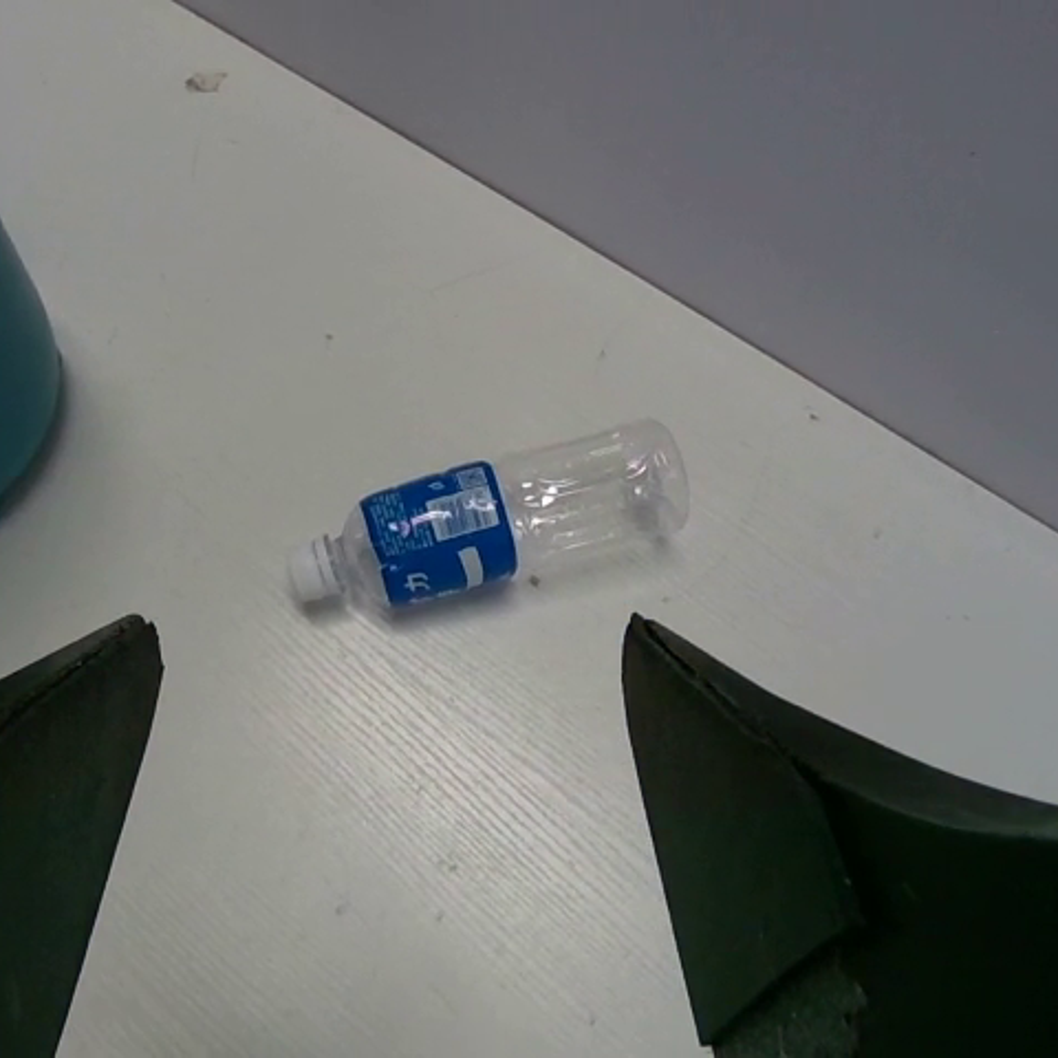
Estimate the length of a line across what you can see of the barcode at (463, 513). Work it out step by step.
Physical size ~ 3.2 cm
Edge pixels: (433, 522), (494, 504)
Size in pixels = sqrt((494 - 433)**2 + (522 - 504)**2) = 64 px
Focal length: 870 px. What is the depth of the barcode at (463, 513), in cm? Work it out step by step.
Depth = focal length * physical size / size in pixels = 870 * 3.2 / 64 = 43.5 cm
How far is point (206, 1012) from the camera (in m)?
0.393
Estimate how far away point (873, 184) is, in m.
0.419
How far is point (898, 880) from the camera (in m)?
0.065
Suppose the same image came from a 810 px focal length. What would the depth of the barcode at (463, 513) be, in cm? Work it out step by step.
Depth = focal length * physical size / size in pixels = 810 * 3.2 / 64 = 40.5 cm
